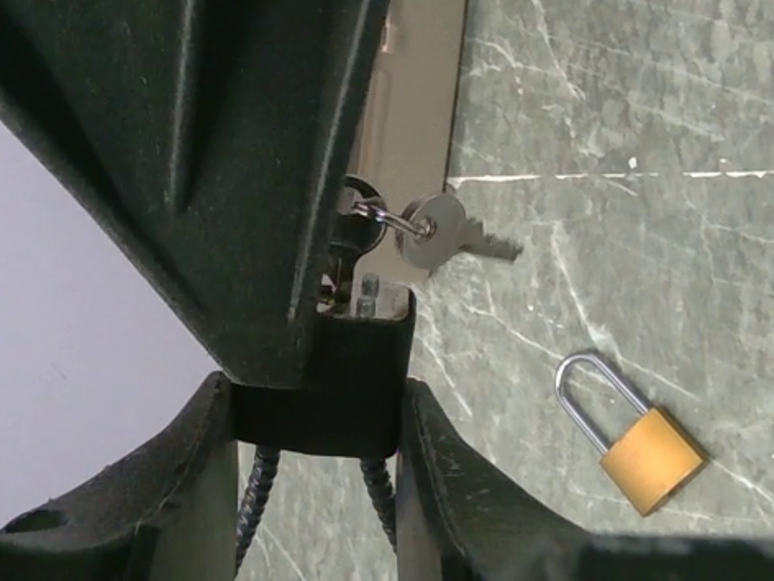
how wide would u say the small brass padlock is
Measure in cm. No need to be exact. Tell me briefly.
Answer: The span of the small brass padlock from edge to edge is 5 cm.
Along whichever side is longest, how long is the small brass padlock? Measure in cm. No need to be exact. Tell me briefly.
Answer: A ruler laid along the small brass padlock would read about 12 cm.
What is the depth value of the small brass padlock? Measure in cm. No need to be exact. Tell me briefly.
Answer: The small brass padlock has a depth from the camera of 44 cm.
